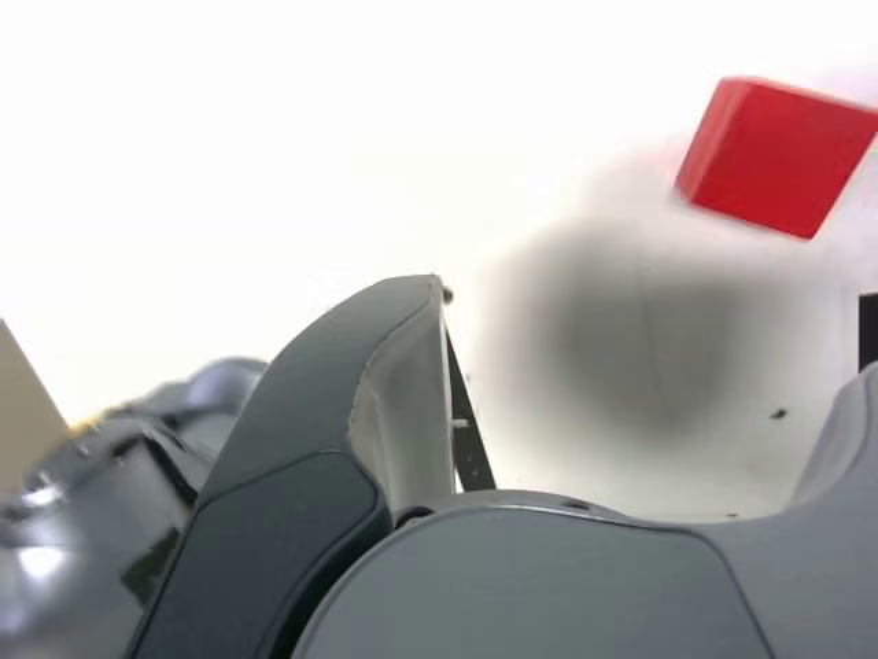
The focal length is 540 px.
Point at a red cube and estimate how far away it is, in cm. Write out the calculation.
Position in the image: (771, 154)
Edges: (697, 131), (851, 178)
Size in the image = √((851 - 697)² + (178 - 131)²) = 161 px
Physical size ≈ 5.0 cm
Distance from the camera = focal length × physical size / size in the image = 540 × 5.0 / 161 = 16.8 cm
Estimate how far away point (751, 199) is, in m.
0.17
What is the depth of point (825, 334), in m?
0.22
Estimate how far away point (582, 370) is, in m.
0.26
